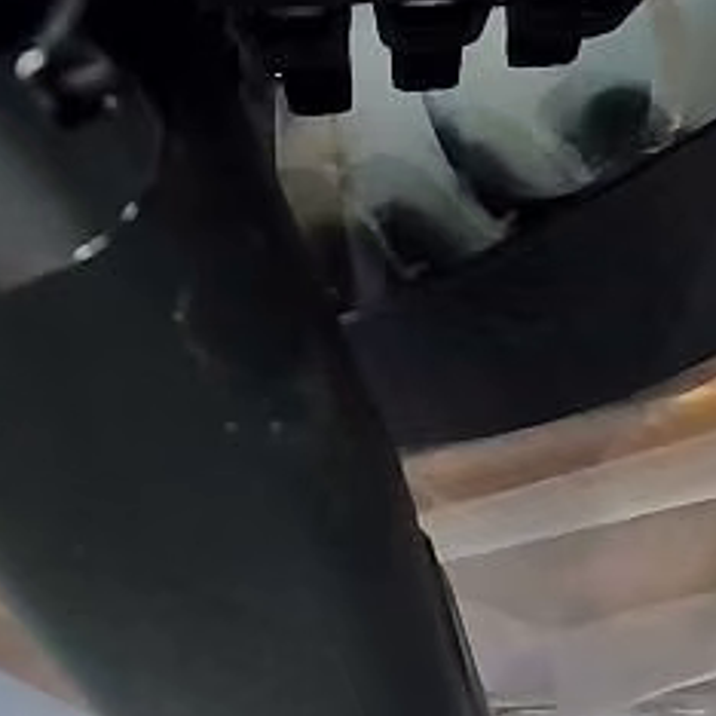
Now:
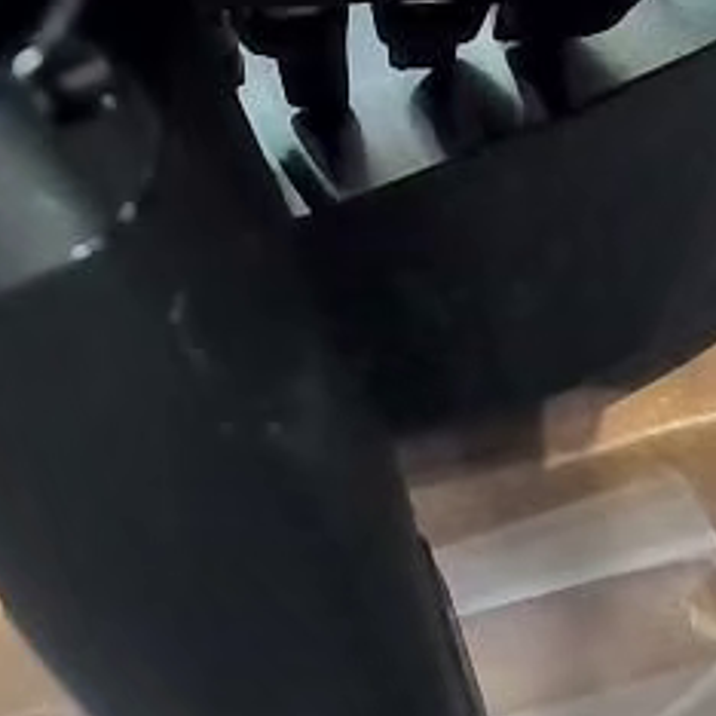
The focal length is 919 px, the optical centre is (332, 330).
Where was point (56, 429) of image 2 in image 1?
on the gripper
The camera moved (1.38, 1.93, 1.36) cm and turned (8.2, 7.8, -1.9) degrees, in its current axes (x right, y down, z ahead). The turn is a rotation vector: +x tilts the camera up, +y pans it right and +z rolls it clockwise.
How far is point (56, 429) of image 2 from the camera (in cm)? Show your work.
Same point in image 1: it moves with the camera, so can't triangulate
Depth by eye ≈ 6.5 cm
